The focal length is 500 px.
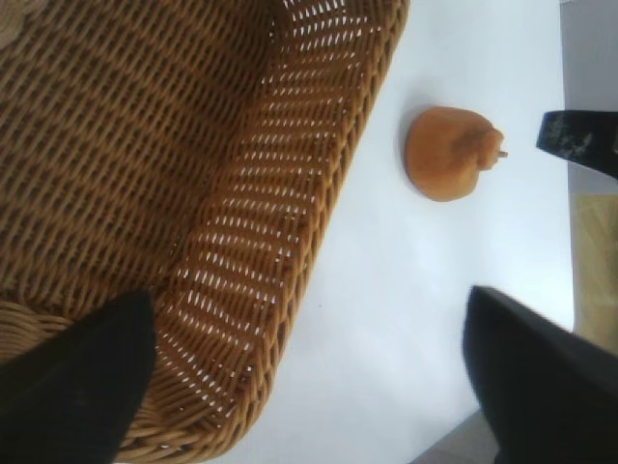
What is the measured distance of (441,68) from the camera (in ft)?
1.497

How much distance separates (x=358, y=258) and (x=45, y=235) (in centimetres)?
23.2

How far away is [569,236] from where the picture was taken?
25.34 inches

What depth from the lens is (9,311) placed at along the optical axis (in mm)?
220

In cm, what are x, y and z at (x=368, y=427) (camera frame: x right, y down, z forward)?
(4.5, 17.4, 41.9)

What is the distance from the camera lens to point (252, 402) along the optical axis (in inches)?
8.81

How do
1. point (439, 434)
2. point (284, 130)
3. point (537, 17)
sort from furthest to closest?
point (537, 17) > point (439, 434) > point (284, 130)

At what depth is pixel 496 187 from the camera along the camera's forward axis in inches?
20.76

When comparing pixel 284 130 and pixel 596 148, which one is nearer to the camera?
pixel 596 148

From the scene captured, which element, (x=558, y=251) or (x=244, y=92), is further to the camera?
(x=558, y=251)

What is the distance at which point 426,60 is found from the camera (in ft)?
1.448

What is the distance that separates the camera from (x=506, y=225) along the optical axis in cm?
54.5

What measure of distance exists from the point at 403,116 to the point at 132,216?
250 mm

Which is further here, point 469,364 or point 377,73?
point 377,73

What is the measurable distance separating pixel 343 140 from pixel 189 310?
122mm

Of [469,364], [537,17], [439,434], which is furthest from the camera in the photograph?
[537,17]

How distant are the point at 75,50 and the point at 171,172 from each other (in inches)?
2.98

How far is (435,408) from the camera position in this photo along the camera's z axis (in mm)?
478

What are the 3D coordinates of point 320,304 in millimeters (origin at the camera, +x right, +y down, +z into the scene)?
(4, 64, 377)

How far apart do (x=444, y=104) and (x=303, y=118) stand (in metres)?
0.226

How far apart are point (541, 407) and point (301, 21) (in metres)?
0.273

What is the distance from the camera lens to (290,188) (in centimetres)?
26.3

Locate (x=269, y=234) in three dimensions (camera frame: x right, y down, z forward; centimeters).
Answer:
(-2.3, 0.8, 25.7)
